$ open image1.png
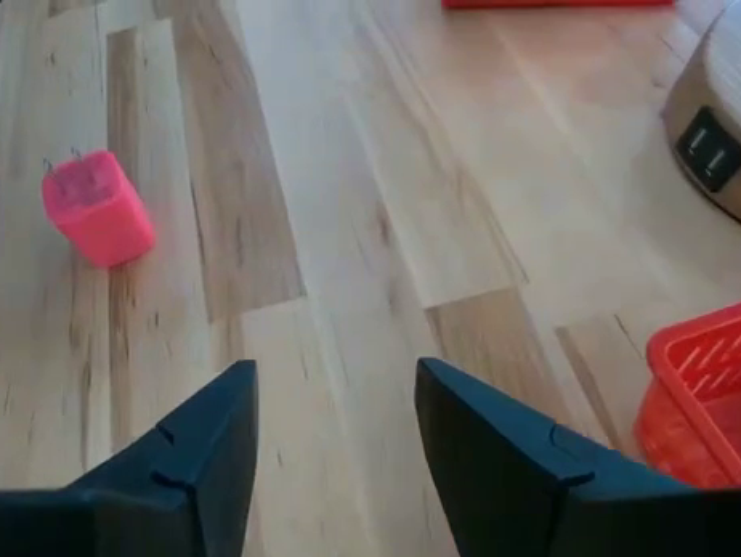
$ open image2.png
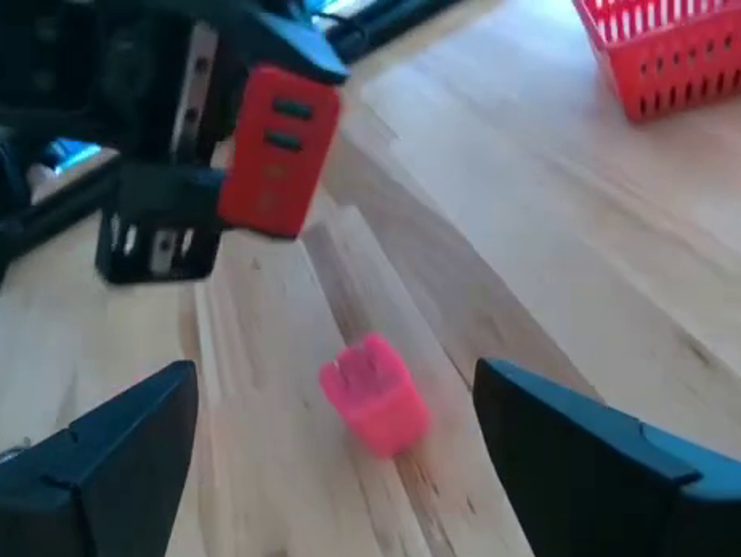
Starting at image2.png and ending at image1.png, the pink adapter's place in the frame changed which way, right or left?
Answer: left
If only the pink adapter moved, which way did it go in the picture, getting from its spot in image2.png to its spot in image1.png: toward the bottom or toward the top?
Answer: toward the top
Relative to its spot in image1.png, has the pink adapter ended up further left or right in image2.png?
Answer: right
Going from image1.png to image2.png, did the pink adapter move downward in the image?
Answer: yes
